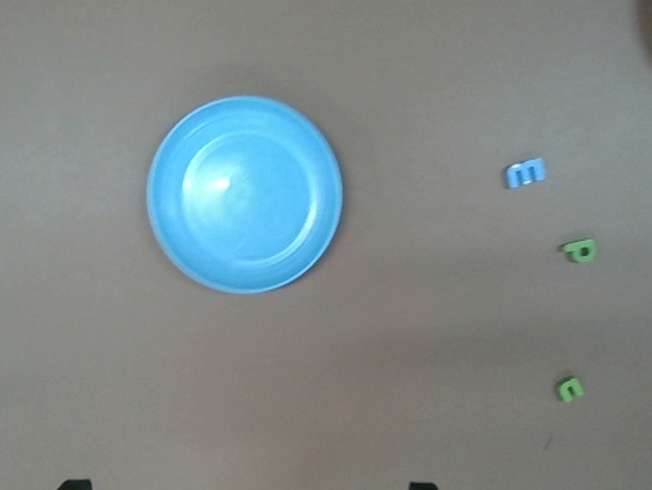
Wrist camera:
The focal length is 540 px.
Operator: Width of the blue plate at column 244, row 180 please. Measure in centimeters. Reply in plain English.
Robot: The real width of the blue plate at column 244, row 180 is roughly 20.2 centimeters.
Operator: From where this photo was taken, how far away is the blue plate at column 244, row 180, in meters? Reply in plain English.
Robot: The blue plate at column 244, row 180 has a depth from the camera of 0.570 meters.
